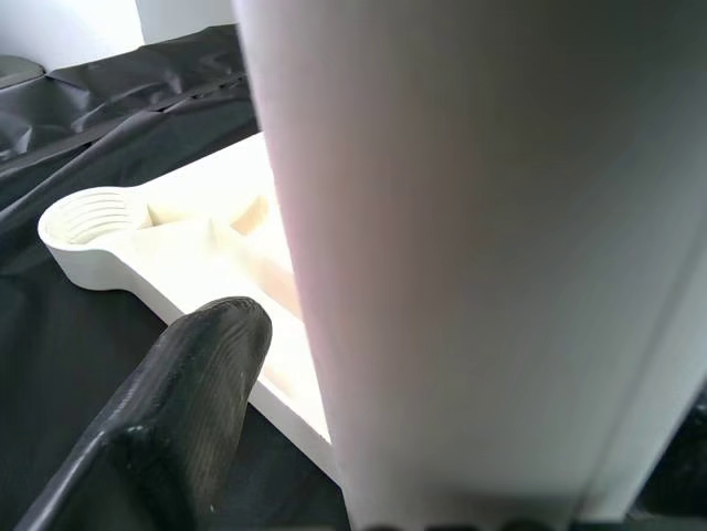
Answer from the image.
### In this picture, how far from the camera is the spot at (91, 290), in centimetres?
23.4

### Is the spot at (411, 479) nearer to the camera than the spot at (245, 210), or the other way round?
spot at (411, 479)

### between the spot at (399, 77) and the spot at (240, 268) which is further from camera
spot at (240, 268)

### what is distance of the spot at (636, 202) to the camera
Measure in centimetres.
4.4

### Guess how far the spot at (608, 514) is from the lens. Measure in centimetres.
6.8

